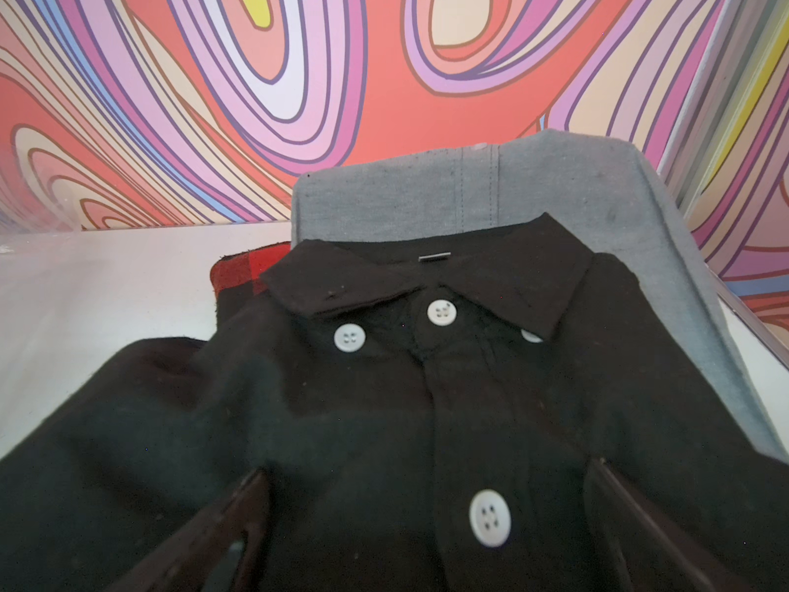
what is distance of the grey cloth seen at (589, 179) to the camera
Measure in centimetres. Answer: 21.7 cm
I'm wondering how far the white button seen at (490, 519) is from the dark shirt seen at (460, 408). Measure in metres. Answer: 0.029 m
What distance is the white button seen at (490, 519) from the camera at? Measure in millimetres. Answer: 88 mm
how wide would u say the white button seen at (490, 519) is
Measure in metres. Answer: 0.011 m
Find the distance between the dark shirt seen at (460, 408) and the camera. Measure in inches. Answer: 4.2 in
